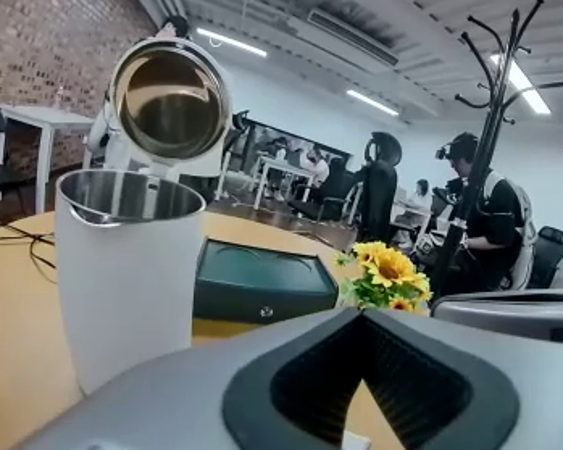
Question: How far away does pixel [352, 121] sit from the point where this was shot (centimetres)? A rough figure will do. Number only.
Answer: 430

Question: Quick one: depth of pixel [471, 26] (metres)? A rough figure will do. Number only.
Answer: 1.47

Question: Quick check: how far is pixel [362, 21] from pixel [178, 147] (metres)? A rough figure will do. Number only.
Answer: 3.34

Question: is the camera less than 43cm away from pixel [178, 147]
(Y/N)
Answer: Y

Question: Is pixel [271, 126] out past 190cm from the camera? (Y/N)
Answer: Y

